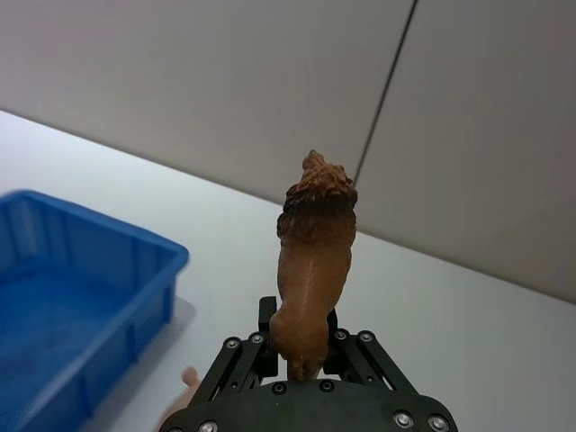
More than 11 centimeters between the camera and the spot at pixel (x=285, y=233)? Reply YES or NO.
Answer: YES.
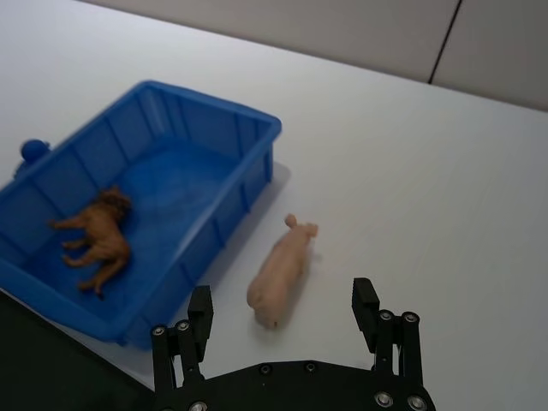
More than 40 centimeters between the camera and the spot at pixel (x=250, y=50)? Reply YES or NO.
Answer: YES.
